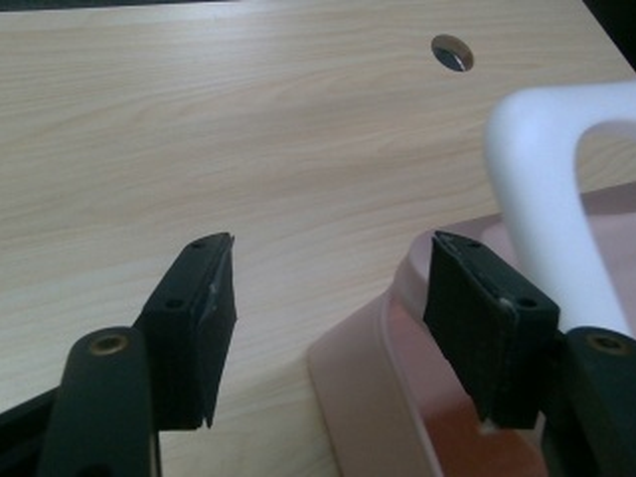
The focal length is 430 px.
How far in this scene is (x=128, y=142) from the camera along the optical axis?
30.4 cm

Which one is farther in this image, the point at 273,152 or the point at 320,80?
the point at 320,80

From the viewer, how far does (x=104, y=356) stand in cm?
6.2

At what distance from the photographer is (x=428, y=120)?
0.401 meters

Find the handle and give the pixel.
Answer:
(555, 199)

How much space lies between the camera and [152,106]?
32.0cm

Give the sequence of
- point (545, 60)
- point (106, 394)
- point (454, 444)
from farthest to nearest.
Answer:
point (545, 60)
point (454, 444)
point (106, 394)

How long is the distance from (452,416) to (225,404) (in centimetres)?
15.1

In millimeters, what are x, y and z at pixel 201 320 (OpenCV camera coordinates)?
(-21, 15, 75)

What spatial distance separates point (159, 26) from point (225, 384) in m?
0.291

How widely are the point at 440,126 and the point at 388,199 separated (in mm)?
103

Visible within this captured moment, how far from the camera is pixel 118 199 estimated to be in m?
0.286

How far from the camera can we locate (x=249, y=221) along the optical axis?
310 millimetres

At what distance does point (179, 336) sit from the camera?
0.071 metres

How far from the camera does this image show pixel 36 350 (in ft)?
0.783

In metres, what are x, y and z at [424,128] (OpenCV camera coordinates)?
(0.095, -0.100, 0.396)

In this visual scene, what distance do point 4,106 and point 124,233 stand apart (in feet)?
0.414

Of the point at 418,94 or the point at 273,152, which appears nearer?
the point at 273,152
